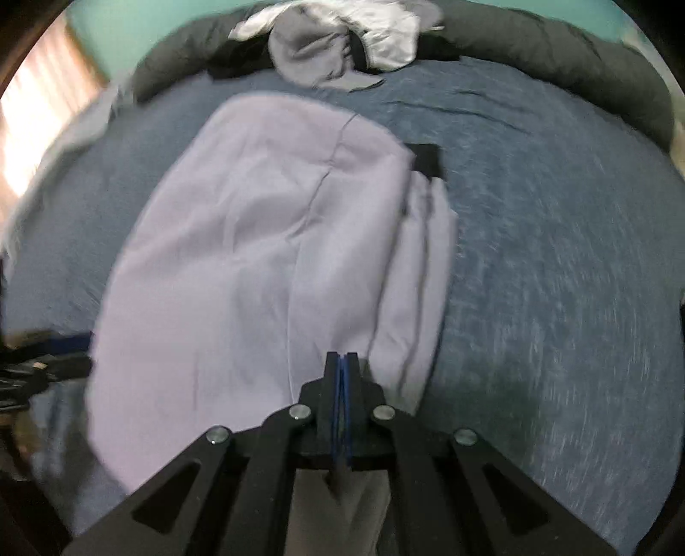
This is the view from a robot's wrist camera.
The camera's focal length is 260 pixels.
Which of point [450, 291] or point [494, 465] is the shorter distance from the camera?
Point [494, 465]
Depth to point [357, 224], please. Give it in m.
0.14 metres
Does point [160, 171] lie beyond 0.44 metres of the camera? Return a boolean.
False
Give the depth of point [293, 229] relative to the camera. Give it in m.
0.15 metres
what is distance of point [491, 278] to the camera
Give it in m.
0.16 metres
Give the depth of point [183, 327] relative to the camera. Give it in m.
0.14 metres
